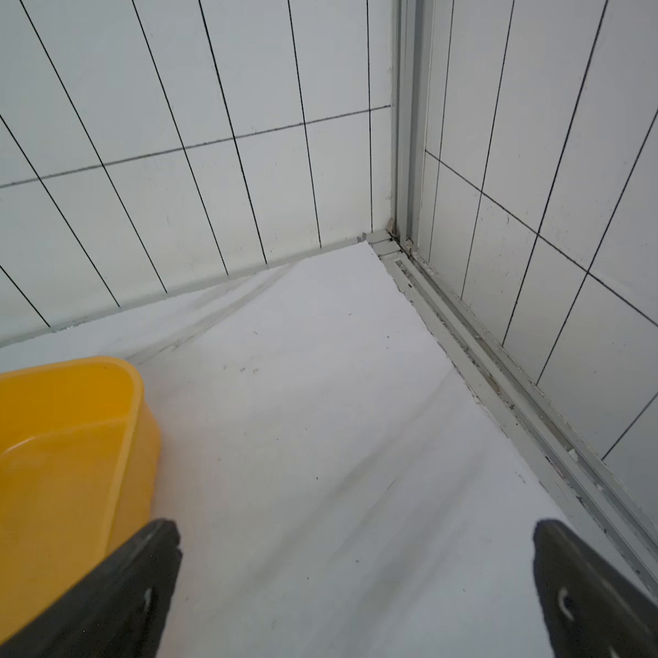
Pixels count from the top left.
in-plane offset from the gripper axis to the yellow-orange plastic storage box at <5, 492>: 27.1 centimeters to the left, then 14.3 centimeters down
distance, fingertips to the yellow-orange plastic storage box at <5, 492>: 33.6 centimeters
